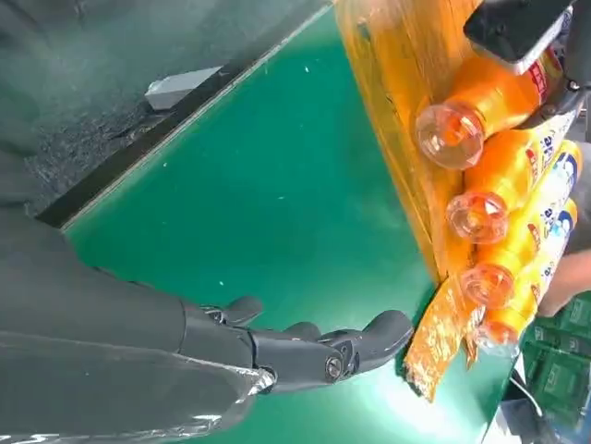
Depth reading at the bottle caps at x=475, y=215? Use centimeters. 39.7 cm
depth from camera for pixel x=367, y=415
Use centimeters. 40.2 cm
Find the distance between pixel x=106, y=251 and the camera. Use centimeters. 20.0 cm
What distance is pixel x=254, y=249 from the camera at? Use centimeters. 26.5 cm
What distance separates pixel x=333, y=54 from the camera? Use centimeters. 28.7 cm
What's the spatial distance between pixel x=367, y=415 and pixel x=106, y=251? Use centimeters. 32.0 cm
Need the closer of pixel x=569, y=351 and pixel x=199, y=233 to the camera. Pixel x=199, y=233
